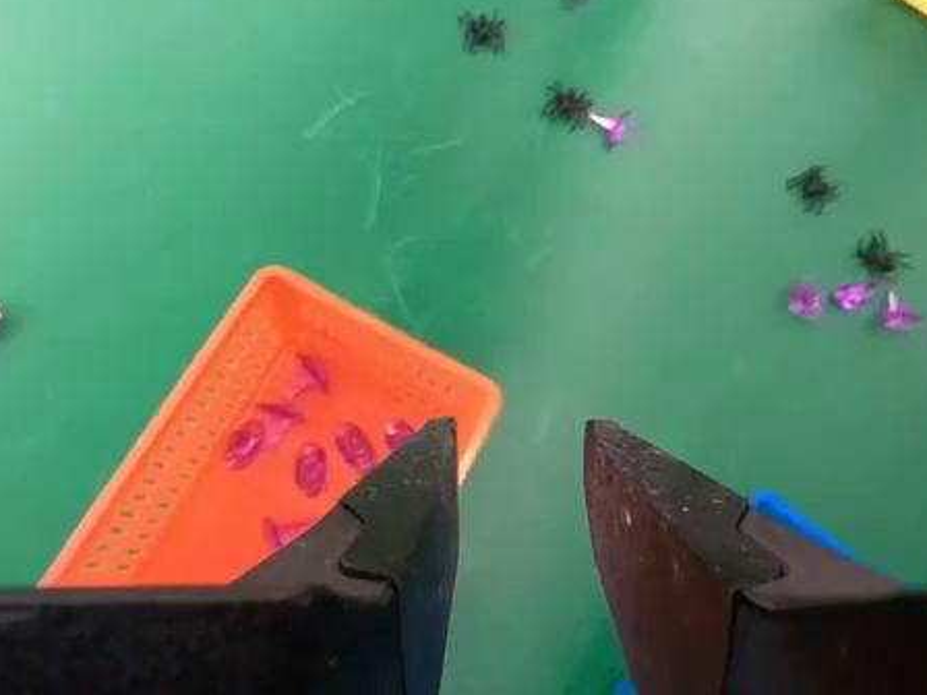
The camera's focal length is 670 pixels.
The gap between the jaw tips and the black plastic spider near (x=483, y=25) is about 13.8 inches.
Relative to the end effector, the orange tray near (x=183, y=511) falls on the left.
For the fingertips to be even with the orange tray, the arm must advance 5.8 inches.
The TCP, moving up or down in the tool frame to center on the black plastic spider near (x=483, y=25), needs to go 3.6 inches up.
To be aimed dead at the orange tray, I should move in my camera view down.
